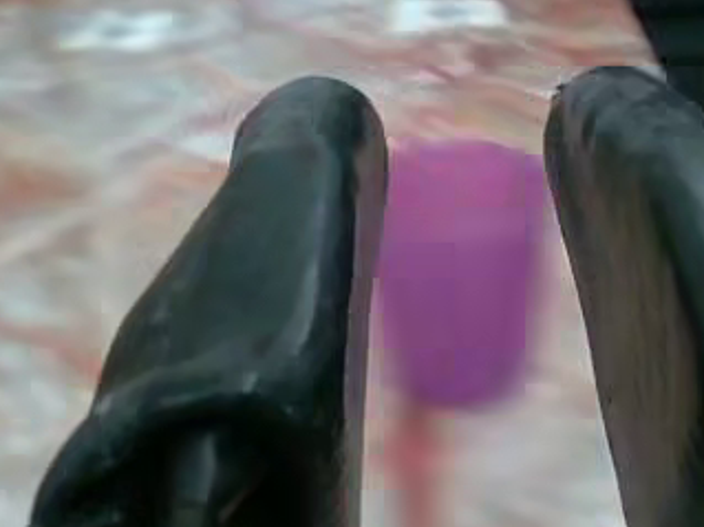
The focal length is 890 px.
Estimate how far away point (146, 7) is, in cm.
84.5
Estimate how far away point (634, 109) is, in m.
0.086
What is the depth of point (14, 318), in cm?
38.3
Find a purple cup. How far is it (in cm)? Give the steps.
Position in the image: (451, 314)
Endpoints: (443, 403), (473, 143)
Span in pixels = √((473 - 443)² + (403 - 143)²) = 262 px
Real span ≈ 9.2 cm
Depth = focal length · real span / span in pixels = 890 · 9.2 / 262 = 31.3 cm
